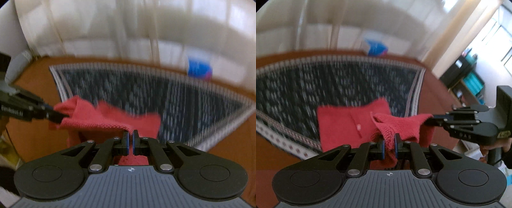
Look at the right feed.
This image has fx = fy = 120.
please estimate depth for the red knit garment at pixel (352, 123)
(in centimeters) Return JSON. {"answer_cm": 30.5}
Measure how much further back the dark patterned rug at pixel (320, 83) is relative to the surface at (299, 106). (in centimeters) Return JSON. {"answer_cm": 7.9}
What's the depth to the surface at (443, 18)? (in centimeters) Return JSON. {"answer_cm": 63.6}
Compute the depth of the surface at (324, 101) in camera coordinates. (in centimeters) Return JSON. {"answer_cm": 30.9}
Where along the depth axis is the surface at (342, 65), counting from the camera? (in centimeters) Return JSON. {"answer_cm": 43.9}
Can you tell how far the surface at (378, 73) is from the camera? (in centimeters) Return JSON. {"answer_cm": 51.9}
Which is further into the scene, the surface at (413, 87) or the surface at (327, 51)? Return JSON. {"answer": "surface at (413, 87)"}
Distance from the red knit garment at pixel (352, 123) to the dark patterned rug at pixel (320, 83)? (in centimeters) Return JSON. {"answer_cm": 17.8}
